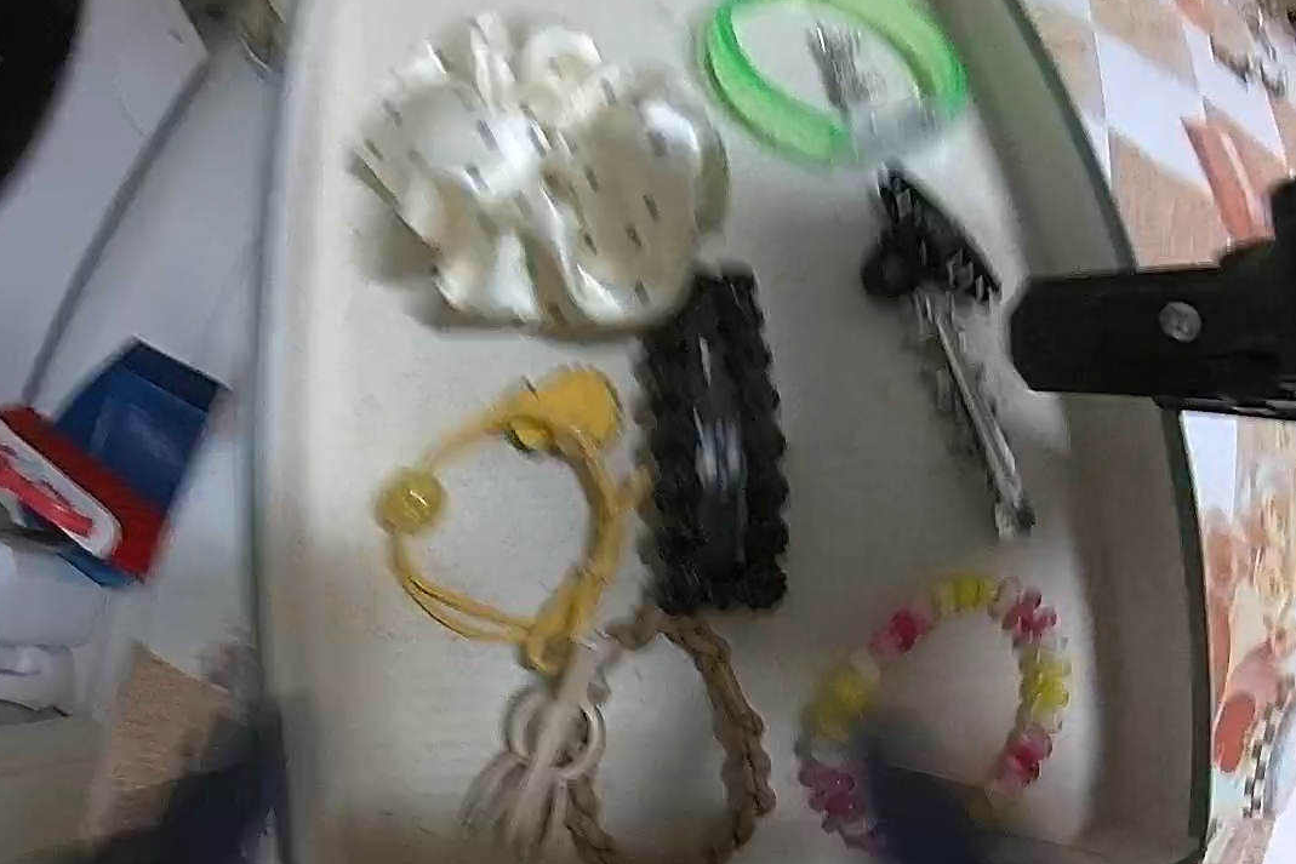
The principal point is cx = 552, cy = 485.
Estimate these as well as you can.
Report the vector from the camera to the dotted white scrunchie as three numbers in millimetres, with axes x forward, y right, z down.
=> 142, -2, -59
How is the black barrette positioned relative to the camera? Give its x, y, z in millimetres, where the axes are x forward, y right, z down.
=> 156, 32, -11
